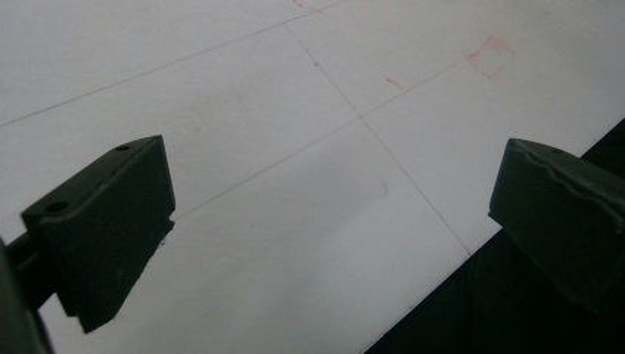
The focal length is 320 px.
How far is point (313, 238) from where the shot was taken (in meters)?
0.175

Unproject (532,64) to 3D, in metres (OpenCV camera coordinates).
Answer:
(0.184, -0.094, 0.265)

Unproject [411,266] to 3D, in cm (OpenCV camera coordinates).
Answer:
(5.6, 5.0, 17.9)

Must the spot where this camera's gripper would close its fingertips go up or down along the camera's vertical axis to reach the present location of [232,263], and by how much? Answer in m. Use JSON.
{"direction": "down", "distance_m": 0.048}

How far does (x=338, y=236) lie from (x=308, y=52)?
0.132 meters

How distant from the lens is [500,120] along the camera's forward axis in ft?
0.768

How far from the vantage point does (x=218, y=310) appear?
15.2 centimetres

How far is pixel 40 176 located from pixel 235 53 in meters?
0.131

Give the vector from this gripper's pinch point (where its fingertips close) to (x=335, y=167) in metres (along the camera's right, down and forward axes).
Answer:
(0.009, -0.001, 0.087)

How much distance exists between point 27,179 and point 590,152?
1.187ft

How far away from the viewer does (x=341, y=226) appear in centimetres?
18.0

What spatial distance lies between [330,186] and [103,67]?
0.156m

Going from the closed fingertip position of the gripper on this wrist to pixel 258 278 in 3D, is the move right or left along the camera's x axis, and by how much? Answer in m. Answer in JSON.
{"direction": "left", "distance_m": 0.032}

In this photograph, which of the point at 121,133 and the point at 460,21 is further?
the point at 460,21

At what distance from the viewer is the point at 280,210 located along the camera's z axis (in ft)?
0.583

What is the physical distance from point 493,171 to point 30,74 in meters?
0.291

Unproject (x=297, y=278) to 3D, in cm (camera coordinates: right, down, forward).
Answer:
(-0.8, 5.2, 16.5)

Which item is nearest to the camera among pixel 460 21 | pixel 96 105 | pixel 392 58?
pixel 96 105

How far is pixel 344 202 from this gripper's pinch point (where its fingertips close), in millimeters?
82

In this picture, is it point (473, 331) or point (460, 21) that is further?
point (460, 21)

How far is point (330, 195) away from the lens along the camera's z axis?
187mm

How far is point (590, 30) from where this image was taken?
296mm

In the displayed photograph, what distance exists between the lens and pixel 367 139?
206mm

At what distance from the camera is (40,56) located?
18.8cm

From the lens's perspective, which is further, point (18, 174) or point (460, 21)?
point (460, 21)

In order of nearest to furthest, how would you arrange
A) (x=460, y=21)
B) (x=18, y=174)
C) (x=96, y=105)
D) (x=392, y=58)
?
(x=18, y=174), (x=96, y=105), (x=392, y=58), (x=460, y=21)

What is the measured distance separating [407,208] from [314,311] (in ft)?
0.265
